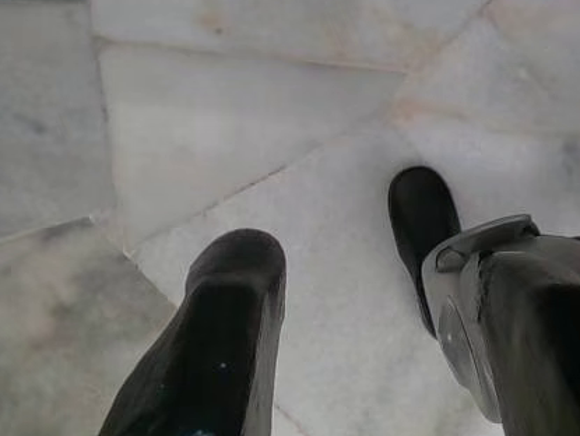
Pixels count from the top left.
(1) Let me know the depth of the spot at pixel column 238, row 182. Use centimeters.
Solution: Roughly 64.5cm from the viewpoint.
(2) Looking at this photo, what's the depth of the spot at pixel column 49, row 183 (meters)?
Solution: I'd estimate 0.675m.
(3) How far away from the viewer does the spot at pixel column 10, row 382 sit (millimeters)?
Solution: It's roughly 719mm from the lens.
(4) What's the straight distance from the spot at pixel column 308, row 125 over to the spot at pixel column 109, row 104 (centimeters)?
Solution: Looks like 22.8cm.
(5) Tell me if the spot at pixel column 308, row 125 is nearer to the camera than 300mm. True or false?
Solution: False
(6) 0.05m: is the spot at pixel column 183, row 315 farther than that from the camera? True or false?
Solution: True
